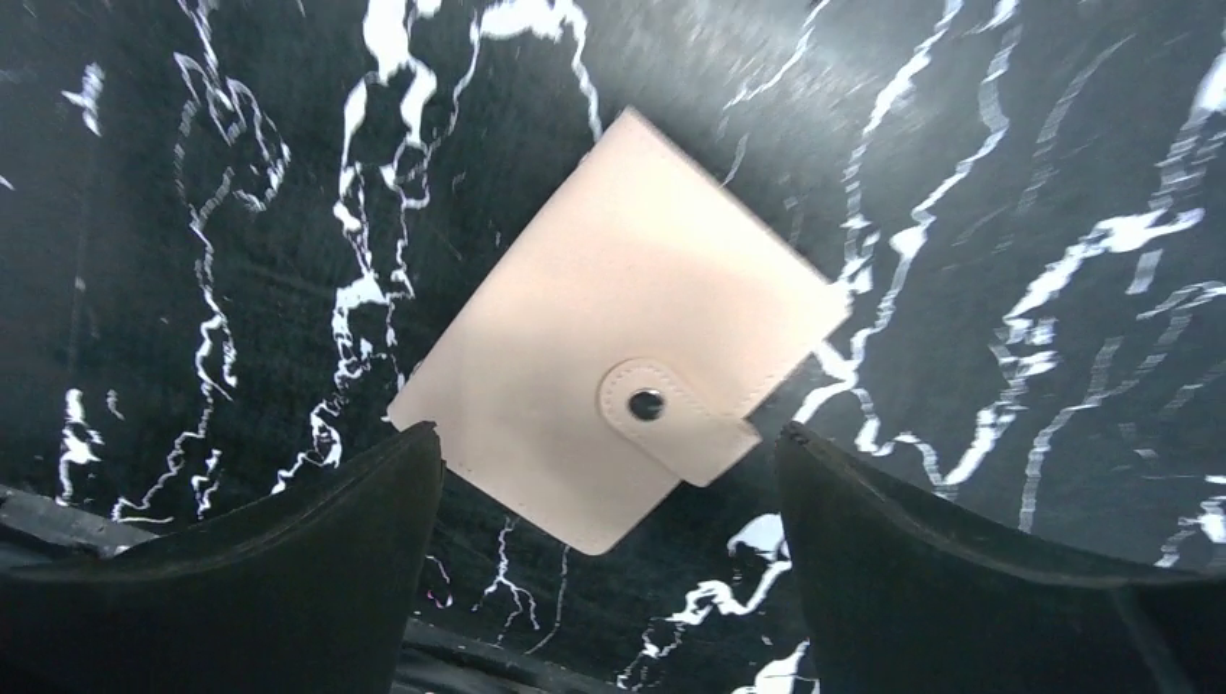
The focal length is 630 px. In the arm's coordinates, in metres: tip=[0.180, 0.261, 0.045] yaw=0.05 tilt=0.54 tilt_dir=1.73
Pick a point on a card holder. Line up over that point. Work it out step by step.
Card holder: at (649, 311)
Spot straight below the gripper: (610, 403)
Offset right in the image ~ 0.010 m
Offset up in the image ~ 0.025 m
Image right, in the arm's axes = (cos(yaw), sin(yaw)) = (cos(0.05), sin(0.05)) = (0.999, 0.050)
Image up, in the arm's axes = (-sin(yaw), cos(yaw)) = (-0.050, 0.999)
Move = offset right * image right + offset up * image up = 0.010 * (0.999, 0.050) + 0.025 * (-0.050, 0.999) = (0.009, 0.025) m
New position = tip + move = (0.180, 0.261) + (0.009, 0.025) = (0.189, 0.286) m
Distance to move = sqrt(0.009**2 + 0.025**2) = 0.027 m
Lined up already (within 0.02 m)? 0.027 >= 0.02, so no
